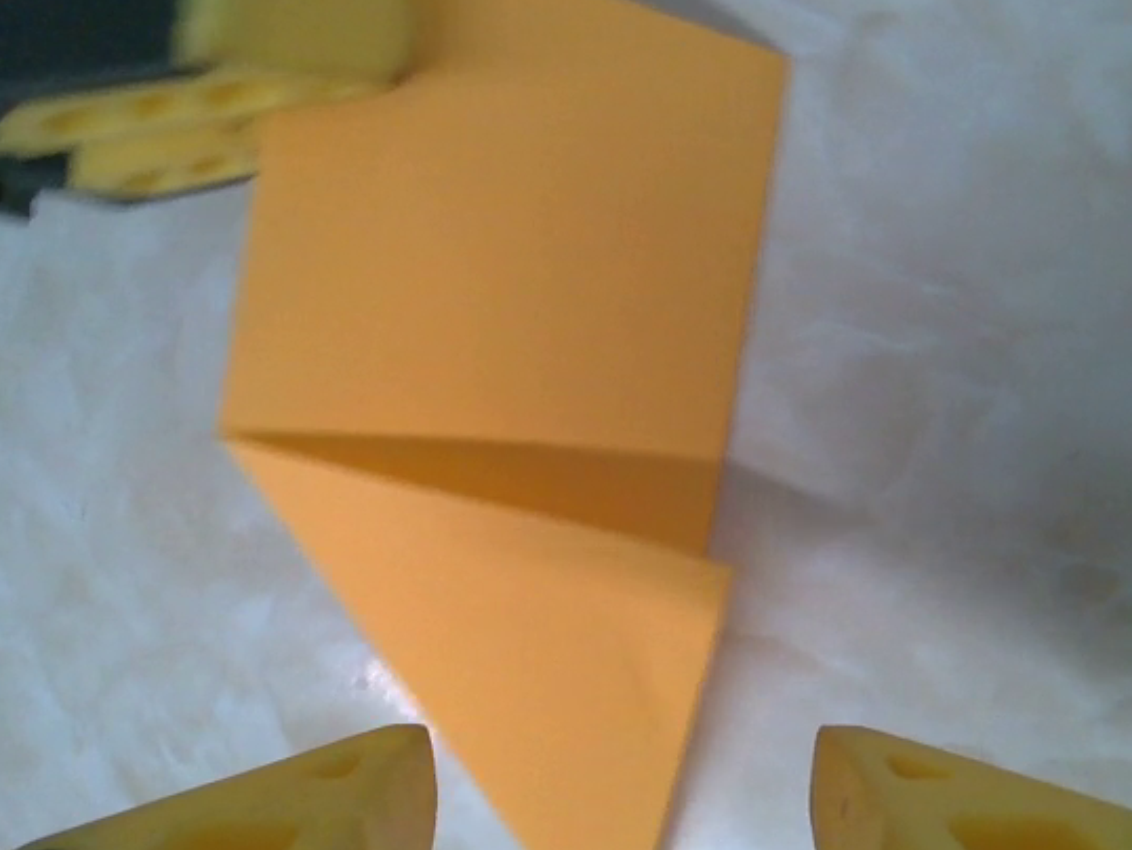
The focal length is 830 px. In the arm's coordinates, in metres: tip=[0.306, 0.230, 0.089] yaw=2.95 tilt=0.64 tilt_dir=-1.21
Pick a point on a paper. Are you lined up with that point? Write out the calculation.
Paper: at (503, 251)
Going straight down, the gripper lands at: (764, 658)
Gap right in the picture ≈ -0.042 m
Gap up in the picture ≈ 0.079 m
Picture right, in the arm's axes = (cos(yaw), sin(yaw)) = (cos(2.95), sin(2.95)) = (-0.982, 0.190)
Picture up, in the arm's axes = (-sin(yaw), cos(yaw)) = (-0.190, -0.982)
Move = gap right × picture right + gap up × picture up = -0.042 × (-0.982, 0.190) + 0.079 × (-0.190, -0.982) = (0.026, -0.086) m
Target = tip + move = (0.306, 0.230) + (0.026, -0.086) = (0.332, 0.144) m
Distance to move = √(0.026² + (-0.086)²) = 0.090 m
Lined up (within 0.02 m)? 0.090 ≥ 0.02, so no
